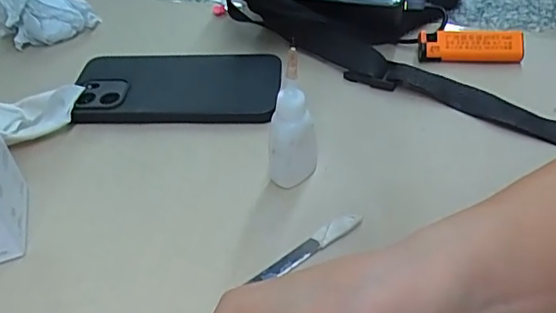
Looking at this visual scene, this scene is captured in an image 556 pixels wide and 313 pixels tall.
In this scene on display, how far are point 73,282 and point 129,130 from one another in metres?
0.131

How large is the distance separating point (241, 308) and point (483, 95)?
0.259 meters

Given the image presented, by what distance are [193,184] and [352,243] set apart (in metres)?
0.113

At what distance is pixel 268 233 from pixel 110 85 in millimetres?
194

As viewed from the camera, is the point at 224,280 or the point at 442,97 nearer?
the point at 224,280

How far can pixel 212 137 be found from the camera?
0.375 metres

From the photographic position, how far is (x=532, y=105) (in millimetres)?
367

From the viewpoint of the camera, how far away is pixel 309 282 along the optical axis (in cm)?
20.0

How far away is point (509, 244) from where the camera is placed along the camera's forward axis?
0.695ft

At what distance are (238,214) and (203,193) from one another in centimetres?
3.2

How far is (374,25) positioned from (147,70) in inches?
7.54

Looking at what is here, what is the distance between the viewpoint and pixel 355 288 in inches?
7.47

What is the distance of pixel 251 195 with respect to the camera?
12.96 inches

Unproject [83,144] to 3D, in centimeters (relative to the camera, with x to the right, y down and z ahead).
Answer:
(-14.2, -0.9, 37.7)

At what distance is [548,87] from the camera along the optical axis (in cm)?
37.9

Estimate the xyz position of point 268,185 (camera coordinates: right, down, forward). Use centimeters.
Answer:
(-0.6, 1.9, 33.2)

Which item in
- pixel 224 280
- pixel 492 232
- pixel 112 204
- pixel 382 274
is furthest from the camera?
pixel 112 204

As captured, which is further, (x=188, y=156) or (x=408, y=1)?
(x=408, y=1)

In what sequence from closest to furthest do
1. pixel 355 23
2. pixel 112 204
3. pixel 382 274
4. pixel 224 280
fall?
pixel 382 274 < pixel 224 280 < pixel 112 204 < pixel 355 23

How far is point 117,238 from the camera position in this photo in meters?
0.309

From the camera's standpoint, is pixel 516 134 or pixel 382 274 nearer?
pixel 382 274

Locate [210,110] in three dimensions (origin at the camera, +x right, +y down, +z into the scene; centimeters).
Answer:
(-4.9, -3.4, 37.9)

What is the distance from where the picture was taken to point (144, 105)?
0.391 meters
